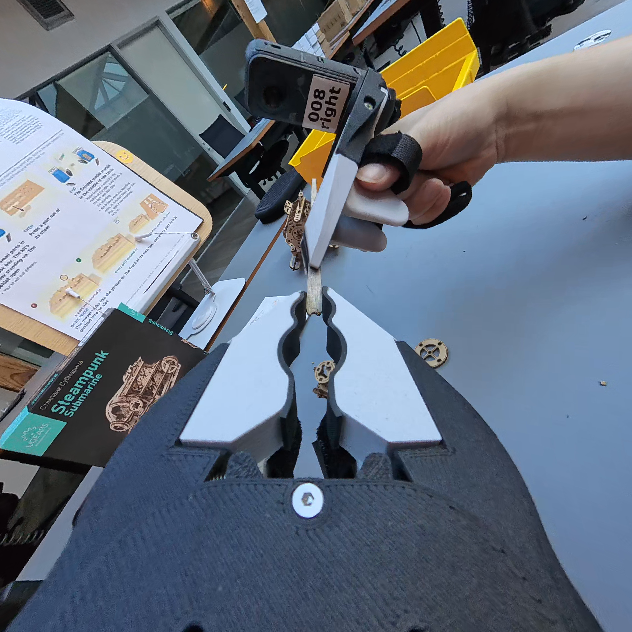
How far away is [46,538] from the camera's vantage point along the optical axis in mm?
470

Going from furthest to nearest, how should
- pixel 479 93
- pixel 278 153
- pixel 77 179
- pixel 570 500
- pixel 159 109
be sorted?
pixel 159 109 > pixel 278 153 > pixel 77 179 > pixel 479 93 > pixel 570 500

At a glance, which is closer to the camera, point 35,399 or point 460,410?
point 460,410

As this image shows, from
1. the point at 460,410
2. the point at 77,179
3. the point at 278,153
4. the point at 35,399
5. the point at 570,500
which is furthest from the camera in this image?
the point at 278,153

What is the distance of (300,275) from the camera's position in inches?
18.45

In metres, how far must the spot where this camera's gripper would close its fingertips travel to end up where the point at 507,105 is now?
0.186

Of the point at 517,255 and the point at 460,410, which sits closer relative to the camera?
the point at 460,410

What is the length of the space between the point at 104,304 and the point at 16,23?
15.905 ft

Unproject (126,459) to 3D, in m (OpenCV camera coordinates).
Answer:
(-0.044, 0.033, 0.061)

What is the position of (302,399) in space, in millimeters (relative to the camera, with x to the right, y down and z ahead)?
(-16, 96, 304)

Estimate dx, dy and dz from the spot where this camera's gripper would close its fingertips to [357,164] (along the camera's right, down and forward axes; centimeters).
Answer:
(2.5, -7.3, 0.1)

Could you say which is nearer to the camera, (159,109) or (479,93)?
(479,93)

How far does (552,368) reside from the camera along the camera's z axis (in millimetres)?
186

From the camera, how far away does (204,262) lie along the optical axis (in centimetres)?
389.6

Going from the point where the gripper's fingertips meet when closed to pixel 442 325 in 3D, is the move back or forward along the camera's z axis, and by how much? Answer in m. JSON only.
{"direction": "forward", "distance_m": 0.100}

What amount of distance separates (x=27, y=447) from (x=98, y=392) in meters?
0.081

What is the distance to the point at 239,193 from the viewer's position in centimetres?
481.4

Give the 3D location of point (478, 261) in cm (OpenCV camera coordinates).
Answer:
(16.6, -5.6, 27.0)

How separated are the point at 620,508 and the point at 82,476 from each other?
3260 mm

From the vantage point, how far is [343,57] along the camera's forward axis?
9.978 ft

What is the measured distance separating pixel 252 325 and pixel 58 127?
0.595 m

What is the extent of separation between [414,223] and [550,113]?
0.106m

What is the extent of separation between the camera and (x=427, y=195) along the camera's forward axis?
0.187m

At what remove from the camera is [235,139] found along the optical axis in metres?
2.861

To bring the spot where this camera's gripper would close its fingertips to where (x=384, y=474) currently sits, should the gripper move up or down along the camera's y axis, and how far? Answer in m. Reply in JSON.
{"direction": "down", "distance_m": 0.049}

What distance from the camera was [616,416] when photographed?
15.5 centimetres

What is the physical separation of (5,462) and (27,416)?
13.537ft
